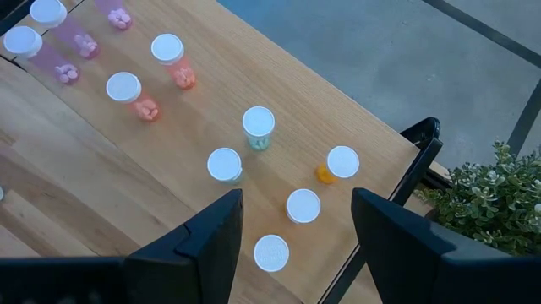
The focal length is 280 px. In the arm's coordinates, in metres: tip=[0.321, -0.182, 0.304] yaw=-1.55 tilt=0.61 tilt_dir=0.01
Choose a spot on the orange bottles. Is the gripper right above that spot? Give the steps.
Orange bottles: pixel (303, 205)
Spot straight below the gripper: (288, 211)
Offset right in the picture ≈ 0.012 m
Offset up in the picture ≈ 0.005 m
Picture right, in the arm's axes = (cos(yaw), sin(yaw)) = (cos(-1.55), sin(-1.55)) = (0.021, -1.000)
Picture up, in the arm's axes = (-sin(yaw), cos(yaw)) = (1.000, 0.021)
Move = offset right · picture right + offset up · picture up = 0.012 · (0.021, -1.000) + 0.005 · (1.000, 0.021) = (0.005, -0.012) m
Goal = tip + move = (0.321, -0.182) + (0.005, -0.012) = (0.326, -0.194) m
Distance to move = √(0.005² + (-0.012)²) = 0.013 m
Lined up (within 0.02 m)? 0.013 < 0.02, so yes
